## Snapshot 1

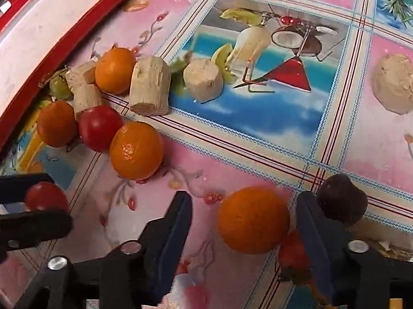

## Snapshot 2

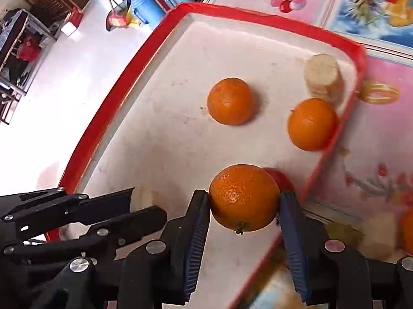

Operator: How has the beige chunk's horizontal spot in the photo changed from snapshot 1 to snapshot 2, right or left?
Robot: right
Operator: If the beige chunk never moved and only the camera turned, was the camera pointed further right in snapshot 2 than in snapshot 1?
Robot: no
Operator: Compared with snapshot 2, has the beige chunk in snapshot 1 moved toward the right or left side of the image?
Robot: left
